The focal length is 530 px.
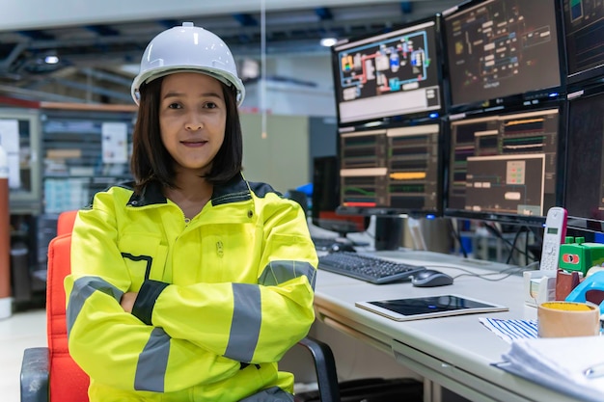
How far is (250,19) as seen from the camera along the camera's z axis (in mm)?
4988

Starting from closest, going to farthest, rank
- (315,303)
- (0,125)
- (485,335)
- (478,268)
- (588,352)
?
(588,352) → (485,335) → (315,303) → (478,268) → (0,125)

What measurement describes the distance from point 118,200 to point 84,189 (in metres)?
4.14

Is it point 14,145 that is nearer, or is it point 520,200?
point 520,200

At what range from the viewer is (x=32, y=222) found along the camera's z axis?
4.66 m

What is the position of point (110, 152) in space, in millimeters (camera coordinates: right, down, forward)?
(-1839, -463, 5113)

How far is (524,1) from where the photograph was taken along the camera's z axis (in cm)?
169

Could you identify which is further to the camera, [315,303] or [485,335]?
[315,303]

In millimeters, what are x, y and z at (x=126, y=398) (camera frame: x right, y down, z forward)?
(-377, 426, 1146)

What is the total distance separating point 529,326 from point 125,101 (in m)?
10.1

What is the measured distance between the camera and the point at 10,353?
3.45 meters

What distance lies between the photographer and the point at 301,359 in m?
2.48

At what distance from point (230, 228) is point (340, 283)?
48 cm

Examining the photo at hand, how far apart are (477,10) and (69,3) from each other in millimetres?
3784

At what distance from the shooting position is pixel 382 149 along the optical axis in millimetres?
2277

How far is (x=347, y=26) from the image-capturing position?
4.86 m

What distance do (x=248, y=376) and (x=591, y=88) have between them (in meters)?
1.16

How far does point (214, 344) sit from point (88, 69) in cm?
889

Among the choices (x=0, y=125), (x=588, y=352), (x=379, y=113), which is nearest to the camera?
(x=588, y=352)

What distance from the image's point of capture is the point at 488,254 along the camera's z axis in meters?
5.16

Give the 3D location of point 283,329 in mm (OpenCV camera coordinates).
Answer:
(-40, 274, 1139)

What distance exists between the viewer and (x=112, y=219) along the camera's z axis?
1.25 metres

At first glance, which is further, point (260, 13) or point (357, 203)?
point (260, 13)
